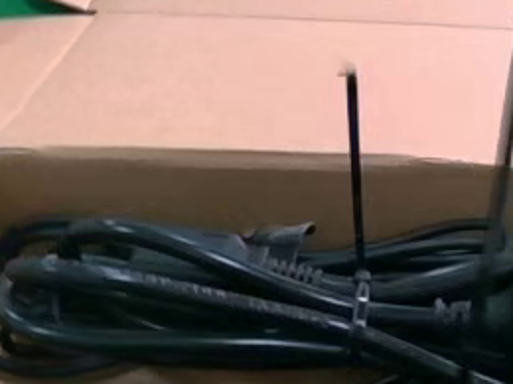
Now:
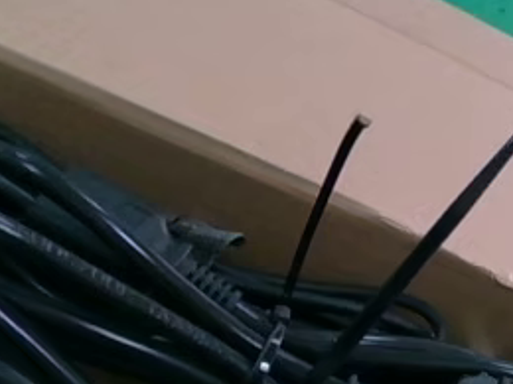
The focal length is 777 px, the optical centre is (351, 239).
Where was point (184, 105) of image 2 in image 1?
[226, 137]
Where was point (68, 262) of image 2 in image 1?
[185, 282]
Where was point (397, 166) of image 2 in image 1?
[419, 119]
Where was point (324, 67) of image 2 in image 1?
[328, 72]
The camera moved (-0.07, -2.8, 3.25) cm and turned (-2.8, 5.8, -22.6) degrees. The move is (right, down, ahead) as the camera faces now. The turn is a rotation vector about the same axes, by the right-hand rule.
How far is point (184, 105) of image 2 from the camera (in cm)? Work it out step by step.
In image 1: (226, 137)
Lens distortion: small
Corrected for the turn = (226, 137) rotated by (2.8, -5.8, 22.6) degrees = (202, 40)
Disparity in y = 40 - 105 = -65 px
Pixels from centre = 40 - 239 = -199 px
Depth = (focal length * move down - pixels from centre * move ahead) / disparity = (777 * (-2.8) - (-199) * 3.25) / (-65) = (-2175.6 - (-646.75)) / (-65) = -1528.85 / (-65) = 23.5 cm
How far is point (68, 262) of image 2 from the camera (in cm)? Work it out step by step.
In image 1: (185, 282)
Lens distortion: small
Corrected for the turn = (185, 282) rotated by (2.8, -5.8, 22.6) degrees = (106, 161)
Disparity in y = 161 - 262 = -101 px
Pixels from centre = 161 - 239 = -78 px
Depth = (focal length * move down - pixels from centre * move ahead) / disparity = (777 * (-2.8) - (-78) * 3.25) / (-101) = (-2175.6 - (-253.5)) / (-101) = -1922.1 / (-101) = 19.0 cm
